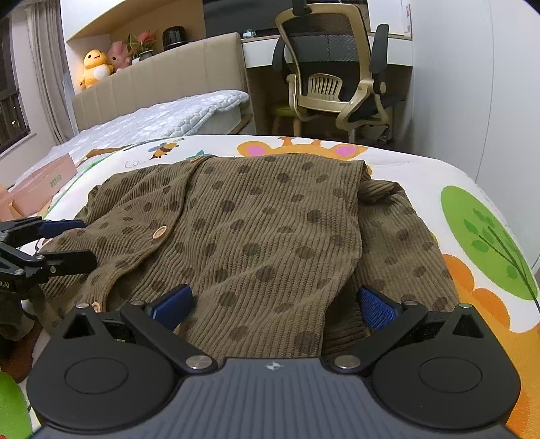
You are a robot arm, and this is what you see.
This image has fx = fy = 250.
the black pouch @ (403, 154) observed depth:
Black pouch not found.
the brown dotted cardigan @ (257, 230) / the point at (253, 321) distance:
53 millimetres.
